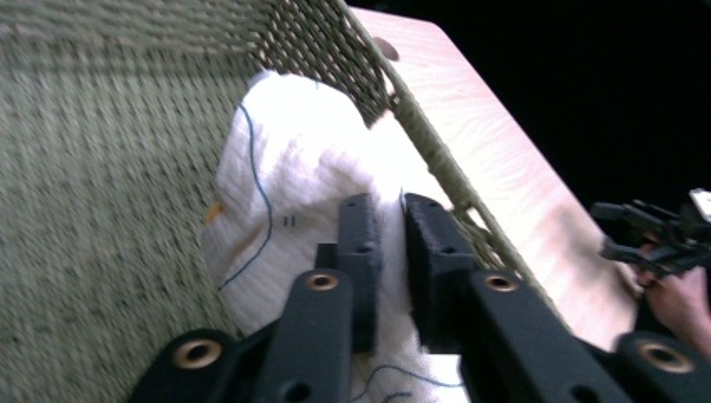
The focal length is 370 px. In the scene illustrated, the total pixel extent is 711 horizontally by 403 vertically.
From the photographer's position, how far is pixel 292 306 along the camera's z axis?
0.07 m

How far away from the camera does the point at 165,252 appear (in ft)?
0.72

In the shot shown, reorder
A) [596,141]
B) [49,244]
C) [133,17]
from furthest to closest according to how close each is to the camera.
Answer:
[596,141], [133,17], [49,244]

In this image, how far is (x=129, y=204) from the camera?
0.736 feet

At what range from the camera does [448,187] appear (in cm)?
22.8

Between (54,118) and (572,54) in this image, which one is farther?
(572,54)

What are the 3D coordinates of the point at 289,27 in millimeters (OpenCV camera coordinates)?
(-57, -148, 309)

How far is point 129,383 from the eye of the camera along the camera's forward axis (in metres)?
0.18

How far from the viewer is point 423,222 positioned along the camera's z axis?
0.293 ft

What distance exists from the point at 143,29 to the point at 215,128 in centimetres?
9.2

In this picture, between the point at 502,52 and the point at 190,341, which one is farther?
the point at 502,52

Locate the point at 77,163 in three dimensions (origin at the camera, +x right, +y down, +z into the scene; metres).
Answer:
(-0.169, -0.023, 0.220)

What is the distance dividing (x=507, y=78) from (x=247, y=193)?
1348 mm

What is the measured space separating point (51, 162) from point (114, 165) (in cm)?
3.1

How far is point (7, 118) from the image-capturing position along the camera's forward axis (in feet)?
0.69

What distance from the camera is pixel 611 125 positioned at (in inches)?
40.69

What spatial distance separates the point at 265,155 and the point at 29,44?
0.23 meters

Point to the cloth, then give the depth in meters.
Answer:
[285, 158], 0.128 meters
